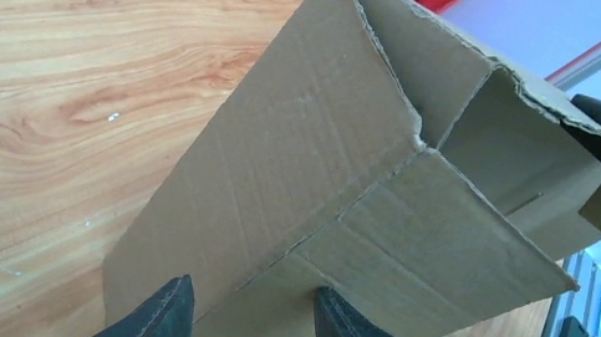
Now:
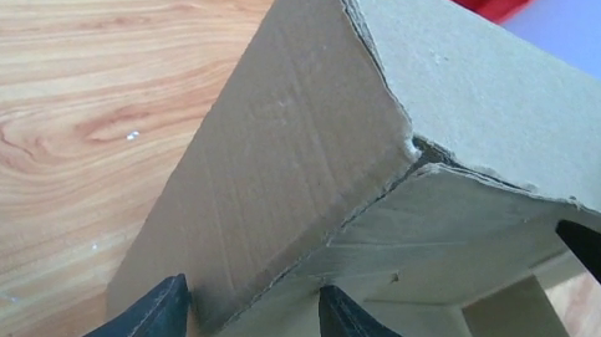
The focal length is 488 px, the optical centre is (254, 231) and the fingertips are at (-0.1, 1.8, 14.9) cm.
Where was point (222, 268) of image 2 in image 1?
[238, 240]
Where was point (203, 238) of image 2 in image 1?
[217, 214]
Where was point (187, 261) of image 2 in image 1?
[198, 236]
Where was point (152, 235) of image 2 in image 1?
[157, 212]
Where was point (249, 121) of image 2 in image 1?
[268, 113]
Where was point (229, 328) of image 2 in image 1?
[242, 294]
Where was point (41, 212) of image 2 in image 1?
[35, 190]
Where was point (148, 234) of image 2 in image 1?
[153, 211]
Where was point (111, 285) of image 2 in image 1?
[107, 259]
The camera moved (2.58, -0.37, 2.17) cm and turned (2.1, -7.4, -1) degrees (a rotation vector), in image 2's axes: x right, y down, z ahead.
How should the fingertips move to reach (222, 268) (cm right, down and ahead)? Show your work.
In image 1: (238, 240)
Lens distortion: small
Corrected for the turn = (238, 240) rotated by (-2.1, 7.4, 1) degrees = (301, 258)
Disparity in x = 301 − 222 = 79 px
Pixels from centre = 301 − 254 = 47 px
Depth = (focal length × move right − pixels from centre × move ahead) / disparity = (488 × 2.58 − 47 × 2.17) / 79 = (1259.04 − 101.99) / 79 = 1157.05 / 79 = 14.6 cm
Right of the camera = (x − centre x) × depth / focal length = (222 − 254) × 14.6 / 488 = -1.0 cm
Down from the camera = (y − centre y) × depth / focal length = (268 − 231) × 14.6 / 488 = 1.1 cm
Offset = (right, down, depth) − fingertips = (-1.0, 1.1, 14.6) − (-0.1, 1.8, 14.9) = (-0.9, -0.7, -0.3) cm
Between the fingers? yes
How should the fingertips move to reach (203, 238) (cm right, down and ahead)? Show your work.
In image 1: (217, 214)
Lens distortion: small
Corrected for the turn = (217, 214) rotated by (-2.1, 7.4, 1) degrees = (280, 232)
Disparity in x = 280 − 203 = 77 px
Pixels from centre = 280 − 254 = 26 px
Depth = (focal length × move right − pixels from centre × move ahead) / disparity = (488 × 2.58 − 26 × 2.17) / 77 = (1259.04 − 56.42) / 77 = 1202.62 / 77 = 15.6 cm
Right of the camera = (x − centre x) × depth / focal length = (203 − 254) × 15.6 / 488 = -1.6 cm
Down from the camera = (y − centre y) × depth / focal length = (238 − 231) × 15.6 / 488 = 0.2 cm
Offset = (right, down, depth) − fingertips = (-1.6, 0.2, 15.6) − (-0.1, 1.8, 14.9) = (-1.5, -1.6, 0.7) cm
Between the fingers? no
